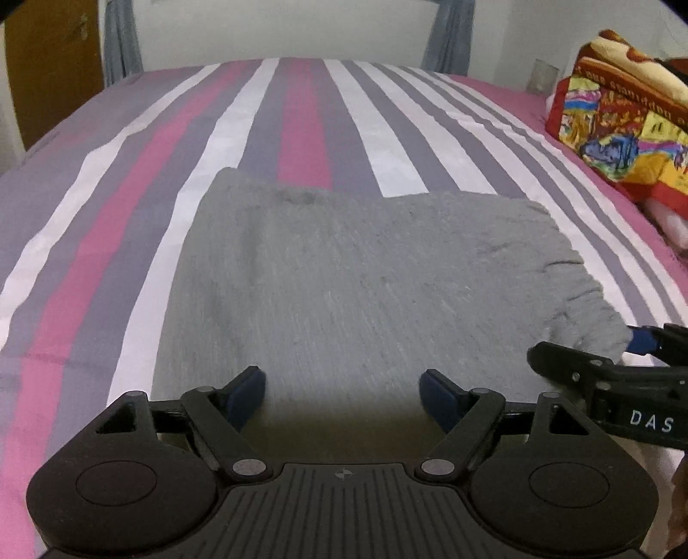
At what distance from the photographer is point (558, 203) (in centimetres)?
38.0

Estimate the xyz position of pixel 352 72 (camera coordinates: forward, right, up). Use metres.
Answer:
(0.752, 0.017, 0.648)

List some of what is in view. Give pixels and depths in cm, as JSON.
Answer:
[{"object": "striped bed", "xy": [300, 112], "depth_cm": 46.7}, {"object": "grey pants", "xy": [344, 280], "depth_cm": 19.9}]

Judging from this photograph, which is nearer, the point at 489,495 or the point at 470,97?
the point at 489,495

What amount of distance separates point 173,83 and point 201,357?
0.886 meters

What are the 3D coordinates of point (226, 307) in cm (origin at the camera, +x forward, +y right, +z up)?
(18.3, -7.3, -0.7)

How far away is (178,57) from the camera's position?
1.173 m

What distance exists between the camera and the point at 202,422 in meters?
0.075

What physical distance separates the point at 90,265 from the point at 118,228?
0.054 metres

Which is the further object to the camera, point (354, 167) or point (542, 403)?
point (354, 167)

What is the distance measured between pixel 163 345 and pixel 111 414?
0.100 metres

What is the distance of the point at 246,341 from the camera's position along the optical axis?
172 millimetres

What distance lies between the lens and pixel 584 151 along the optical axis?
567 millimetres

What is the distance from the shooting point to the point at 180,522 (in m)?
0.040

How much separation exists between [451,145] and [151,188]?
0.430 meters

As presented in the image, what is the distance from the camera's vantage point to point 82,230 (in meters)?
0.240

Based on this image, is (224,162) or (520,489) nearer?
(520,489)

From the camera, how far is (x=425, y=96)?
25.09 inches
